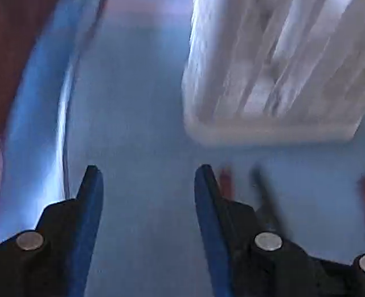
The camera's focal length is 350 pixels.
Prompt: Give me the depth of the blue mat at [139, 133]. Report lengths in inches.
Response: The z-distance from the camera to the blue mat at [139, 133] is 9.5 in.

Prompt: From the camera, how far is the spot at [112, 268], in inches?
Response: The spot at [112, 268] has a depth from the camera of 7.9 in.

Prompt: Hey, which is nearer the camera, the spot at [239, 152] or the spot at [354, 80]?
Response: Comparing the spot at [239, 152] and the spot at [354, 80], the smaller distance from the camera belongs to the spot at [354, 80].

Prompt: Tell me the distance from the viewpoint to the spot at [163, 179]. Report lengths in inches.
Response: The distance from the camera to the spot at [163, 179] is 9.1 in.

